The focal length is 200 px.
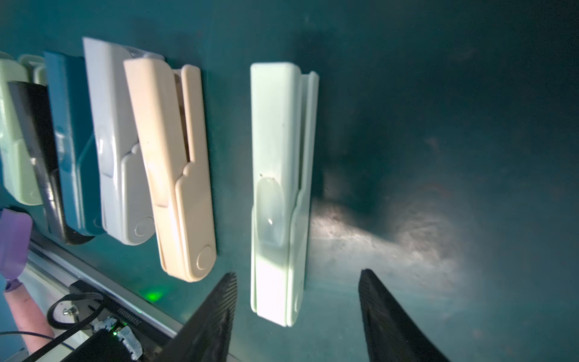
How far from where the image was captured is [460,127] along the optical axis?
0.321 ft

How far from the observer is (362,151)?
11.5cm

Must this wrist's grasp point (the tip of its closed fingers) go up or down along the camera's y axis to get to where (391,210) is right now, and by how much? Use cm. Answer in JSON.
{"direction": "up", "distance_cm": 3.2}

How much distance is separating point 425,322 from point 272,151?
133mm

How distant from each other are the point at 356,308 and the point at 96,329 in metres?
0.284

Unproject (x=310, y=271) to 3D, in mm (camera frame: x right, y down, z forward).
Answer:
(15, 63, 141)

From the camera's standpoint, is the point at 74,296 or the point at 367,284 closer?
the point at 367,284

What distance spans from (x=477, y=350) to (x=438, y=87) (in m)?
0.138

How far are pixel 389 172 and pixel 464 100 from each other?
0.147 feet

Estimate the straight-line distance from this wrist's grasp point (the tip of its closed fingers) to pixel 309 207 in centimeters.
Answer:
5.0

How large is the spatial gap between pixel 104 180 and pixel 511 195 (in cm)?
24.1

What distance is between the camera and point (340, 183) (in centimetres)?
12.2

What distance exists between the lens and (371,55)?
104 millimetres

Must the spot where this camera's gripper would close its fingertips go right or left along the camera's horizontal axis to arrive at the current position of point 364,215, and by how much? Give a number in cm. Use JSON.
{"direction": "right", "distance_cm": 4.1}

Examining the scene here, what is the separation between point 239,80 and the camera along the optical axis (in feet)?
0.428

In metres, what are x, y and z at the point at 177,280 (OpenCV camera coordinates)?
(-0.104, 0.092, 0.190)

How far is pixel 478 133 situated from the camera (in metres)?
0.096

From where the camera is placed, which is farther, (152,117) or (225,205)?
(225,205)

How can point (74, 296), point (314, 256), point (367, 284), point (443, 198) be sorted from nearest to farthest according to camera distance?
point (367, 284), point (443, 198), point (314, 256), point (74, 296)

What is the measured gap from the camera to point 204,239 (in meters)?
0.150

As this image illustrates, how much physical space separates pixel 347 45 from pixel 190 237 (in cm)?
14.5

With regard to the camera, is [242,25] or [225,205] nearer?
[242,25]

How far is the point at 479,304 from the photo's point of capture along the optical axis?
0.111 metres

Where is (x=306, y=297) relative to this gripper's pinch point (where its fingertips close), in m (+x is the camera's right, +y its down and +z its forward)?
(0.008, 0.032, 0.052)

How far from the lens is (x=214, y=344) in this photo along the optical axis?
0.074m

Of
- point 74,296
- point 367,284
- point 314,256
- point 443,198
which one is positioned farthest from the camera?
point 74,296

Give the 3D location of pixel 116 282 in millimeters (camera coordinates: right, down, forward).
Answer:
(-190, 111, 225)
